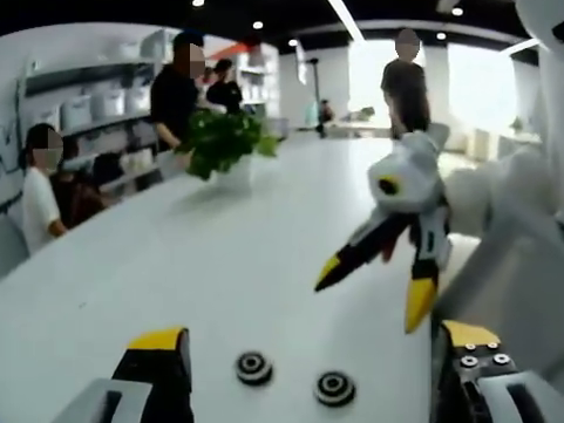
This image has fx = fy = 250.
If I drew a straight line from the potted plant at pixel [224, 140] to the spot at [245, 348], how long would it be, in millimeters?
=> ~631 mm
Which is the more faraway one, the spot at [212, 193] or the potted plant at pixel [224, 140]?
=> the spot at [212, 193]
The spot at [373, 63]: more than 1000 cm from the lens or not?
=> no
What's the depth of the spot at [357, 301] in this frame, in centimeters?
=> ~33.4 cm
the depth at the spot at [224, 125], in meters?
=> ~0.758 m
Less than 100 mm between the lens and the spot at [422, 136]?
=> no
